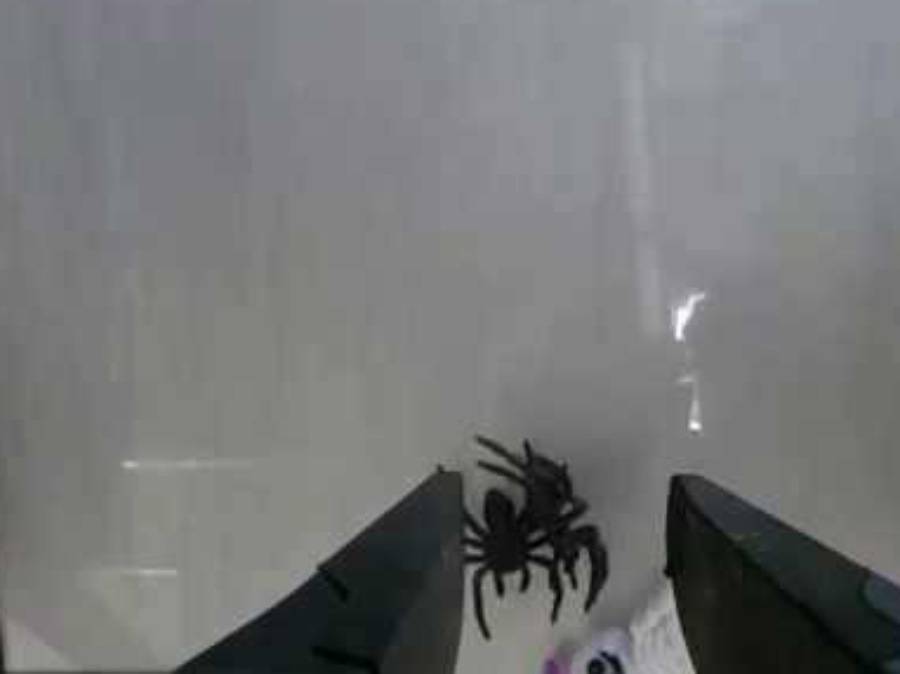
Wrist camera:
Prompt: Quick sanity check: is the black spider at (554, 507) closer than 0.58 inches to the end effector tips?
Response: Nope

